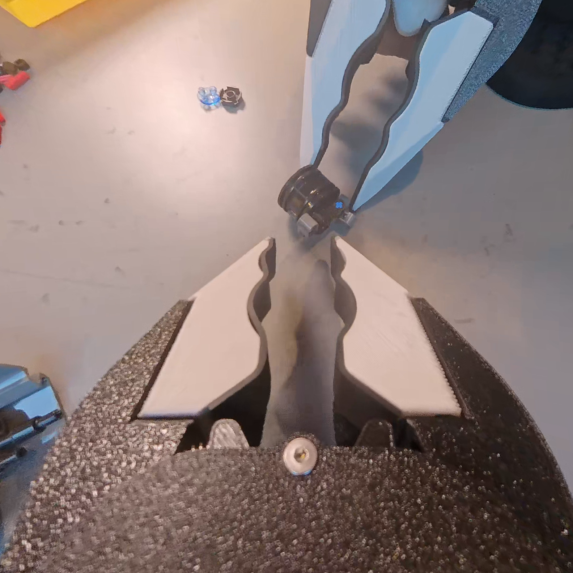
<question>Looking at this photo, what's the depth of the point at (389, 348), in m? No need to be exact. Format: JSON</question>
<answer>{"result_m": 0.08}</answer>
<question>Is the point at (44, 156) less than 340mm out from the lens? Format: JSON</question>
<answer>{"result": true}</answer>
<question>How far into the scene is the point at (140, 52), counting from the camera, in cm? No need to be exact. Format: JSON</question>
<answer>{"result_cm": 22}</answer>
